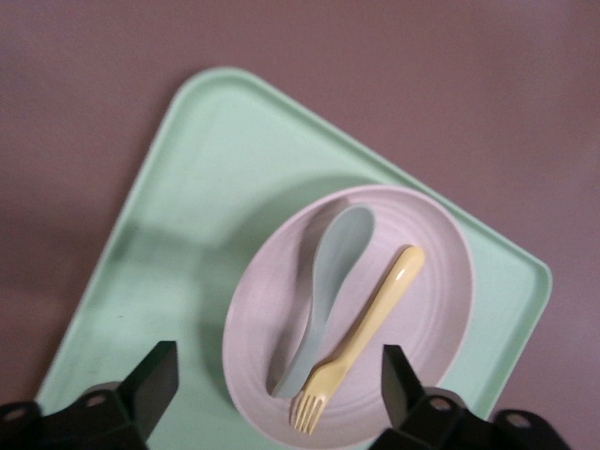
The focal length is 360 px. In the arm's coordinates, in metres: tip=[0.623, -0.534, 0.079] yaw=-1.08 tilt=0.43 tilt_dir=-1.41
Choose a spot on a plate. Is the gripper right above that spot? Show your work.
Plate: pixel (267, 314)
Going straight down, the gripper lands at: (244, 311)
Gap right in the image ~ 0.016 m
Gap up in the image ~ -0.008 m
Image right, in the arm's axes = (cos(yaw), sin(yaw)) = (cos(-1.08), sin(-1.08)) = (0.471, -0.882)
Image up, in the arm's axes = (-sin(yaw), cos(yaw)) = (0.882, 0.471)
Move = gap right * image right + gap up * image up = 0.016 * (0.471, -0.882) + (-0.008) * (0.882, 0.471) = (0.000, -0.018) m
New position = tip + move = (0.623, -0.534) + (0.000, -0.018) = (0.623, -0.552) m
Length of the move = sqrt(0.000**2 + (-0.018)**2) = 0.018 m
Lined up (within 0.02 m)? 0.018 < 0.02, so yes
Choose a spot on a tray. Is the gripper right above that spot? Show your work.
Tray: pixel (240, 157)
Going straight down, the gripper lands at: (244, 311)
Gap right in the image ~ 0.005 m
Gap up in the image ~ 0.092 m
Image right, in the arm's axes = (cos(yaw), sin(yaw)) = (cos(-1.08), sin(-1.08)) = (0.471, -0.882)
Image up, in the arm's axes = (-sin(yaw), cos(yaw)) = (0.882, 0.471)
Move = gap right * image right + gap up * image up = 0.005 * (0.471, -0.882) + 0.092 * (0.882, 0.471) = (0.083, 0.039) m
New position = tip + move = (0.623, -0.534) + (0.083, 0.039) = (0.706, -0.495) m
Length of the move = sqrt(0.083**2 + 0.039**2) = 0.092 m
Lined up (within 0.02 m)? 0.092 >= 0.02, so no
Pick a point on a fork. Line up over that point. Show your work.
Fork: pixel (328, 375)
Going straight down, the gripper lands at: (244, 311)
Gap right in the image ~ 0.060 m
Gap up in the image ~ -0.065 m
Image right, in the arm's axes = (cos(yaw), sin(yaw)) = (cos(-1.08), sin(-1.08)) = (0.471, -0.882)
Image up, in the arm's axes = (-sin(yaw), cos(yaw)) = (0.882, 0.471)
Move = gap right * image right + gap up * image up = 0.060 * (0.471, -0.882) + (-0.065) * (0.882, 0.471) = (-0.029, -0.084) m
New position = tip + move = (0.623, -0.534) + (-0.029, -0.084) = (0.594, -0.618) m
Length of the move = sqrt((-0.029)**2 + (-0.084)**2) = 0.089 m
Lined up before moving (within 0.02 m)? 0.089 >= 0.02, so no
